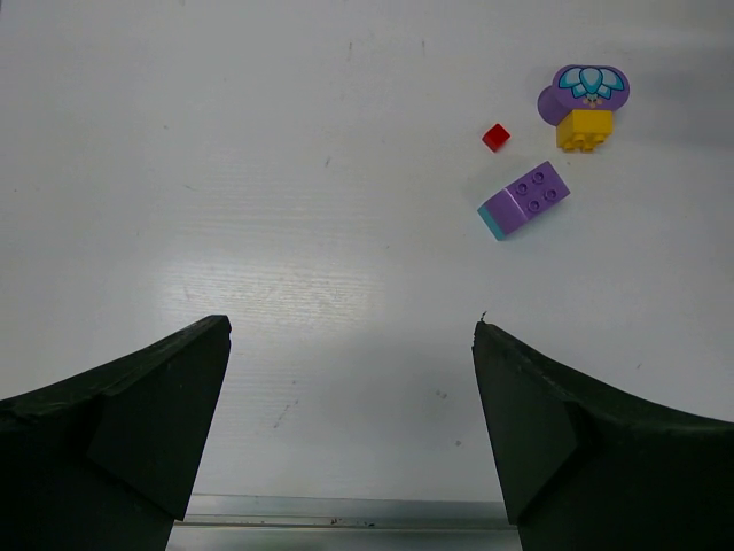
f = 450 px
If this photo were rotated a quarter turn anticlockwise, which part would the tiny red brick located at (496, 137) end up in, top or bottom?
[a] top
[b] bottom
Answer: a
To bring the tiny red brick located at (496, 137) within the gripper's grasp, should the gripper travel toward the camera image's left side?
[a] yes
[b] no
Answer: b
